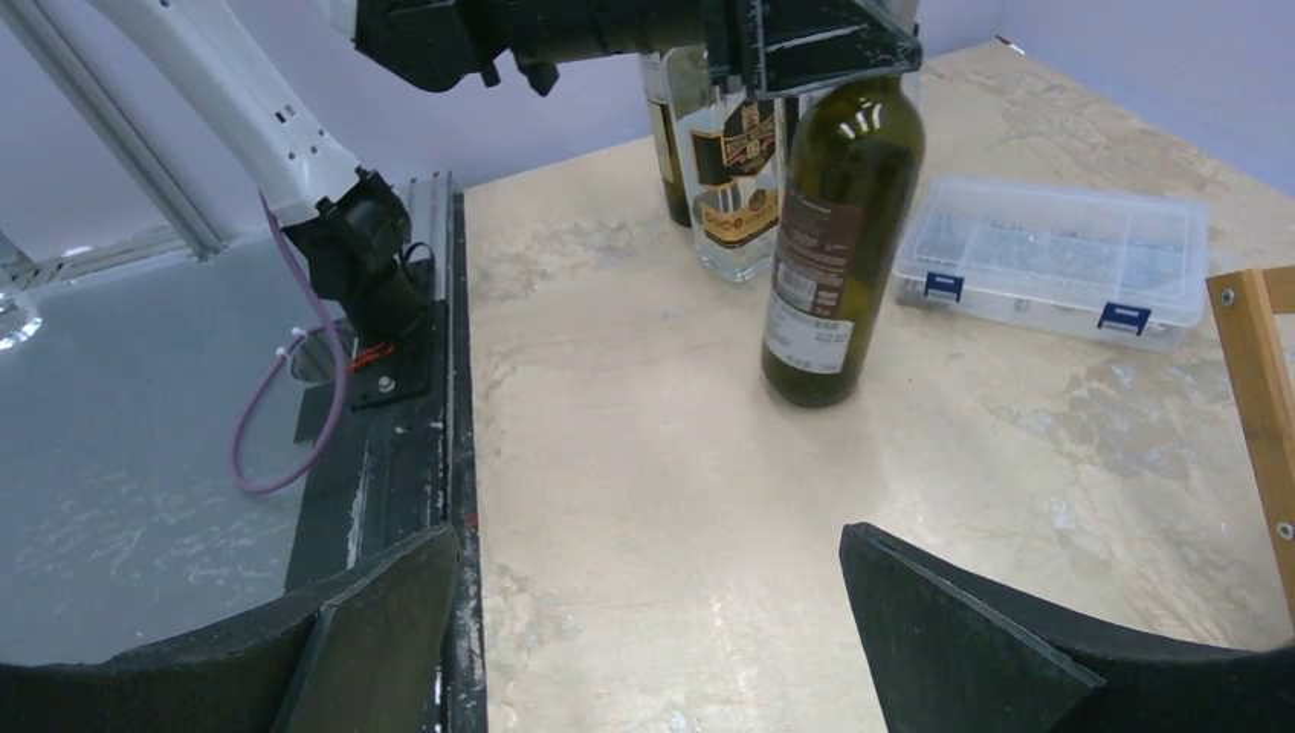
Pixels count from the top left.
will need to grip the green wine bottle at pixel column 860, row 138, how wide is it 68mm
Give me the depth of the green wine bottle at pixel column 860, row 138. 335mm
